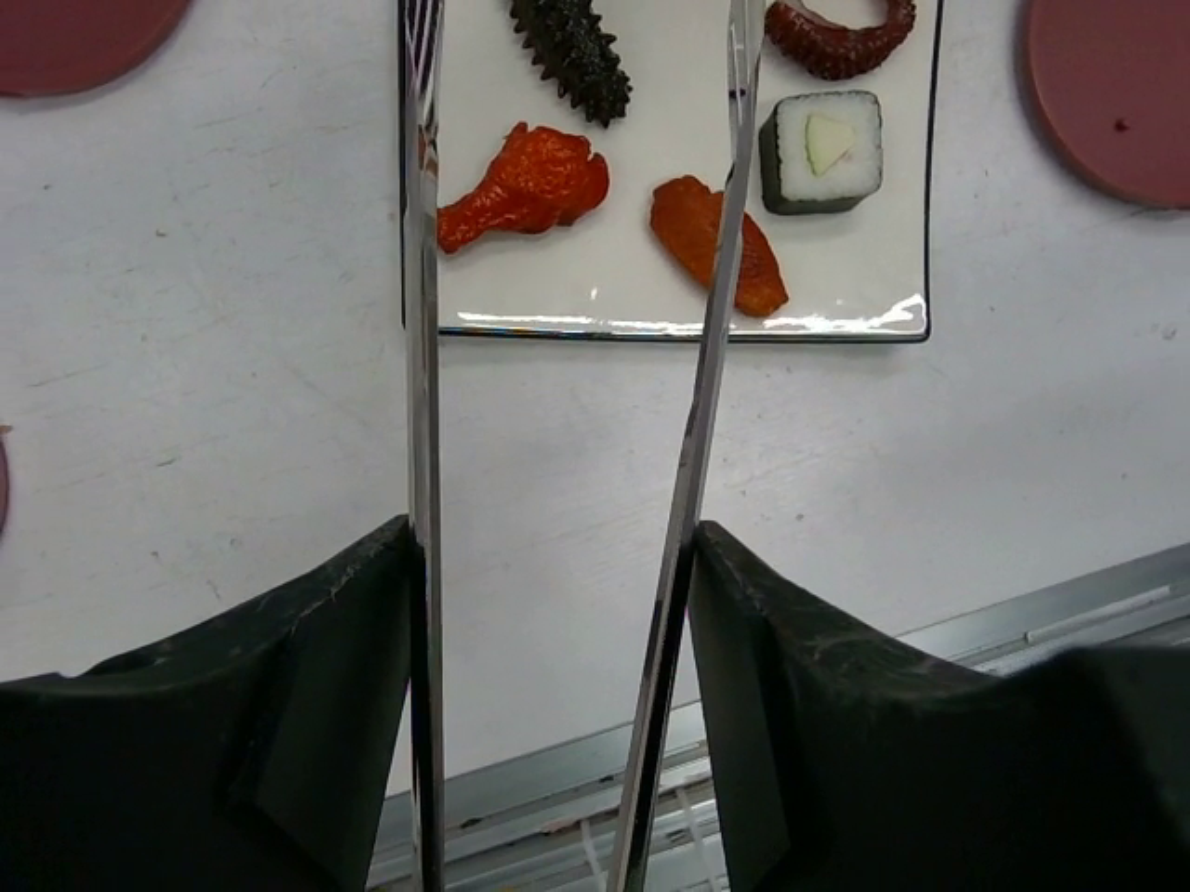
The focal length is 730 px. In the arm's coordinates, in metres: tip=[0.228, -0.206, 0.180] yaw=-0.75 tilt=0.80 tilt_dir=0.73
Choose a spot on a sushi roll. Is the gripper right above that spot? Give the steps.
Sushi roll: at (820, 138)
Spot straight below the gripper: (535, 458)
Offset right in the image ≈ 0.110 m
Offset up in the image ≈ 0.126 m
Image right, in the arm's axes = (cos(yaw), sin(yaw)) = (cos(-0.75), sin(-0.75)) = (0.732, -0.682)
Image up, in the arm's axes = (-sin(yaw), cos(yaw)) = (0.682, 0.732)
Move = offset right × image right + offset up × image up = 0.110 × (0.732, -0.682) + 0.126 × (0.682, 0.732) = (0.166, 0.017) m
New position = tip + move = (0.228, -0.206) + (0.166, 0.017) = (0.394, -0.189) m
Distance to move = √(0.166² + 0.017²) = 0.167 m
Lined up (within 0.02 m)? 0.167 ≥ 0.02, so no
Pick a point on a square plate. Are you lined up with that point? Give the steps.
Square plate: at (597, 277)
Spot straight below the gripper: (535, 458)
Offset right in the image ≈ 0.026 m
Offset up in the image ≈ 0.075 m
Image right, in the arm's axes = (cos(yaw), sin(yaw)) = (cos(-0.75), sin(-0.75)) = (0.732, -0.682)
Image up, in the arm's axes = (-sin(yaw), cos(yaw)) = (0.682, 0.732)
Move = offset right × image right + offset up × image up = 0.026 × (0.732, -0.682) + 0.075 × (0.682, 0.732) = (0.070, 0.037) m
New position = tip + move = (0.228, -0.206) + (0.070, 0.037) = (0.298, -0.169) m
Distance to move = √(0.070² + 0.037²) = 0.079 m
Lined up (within 0.02 m)? 0.079 ≥ 0.02, so no
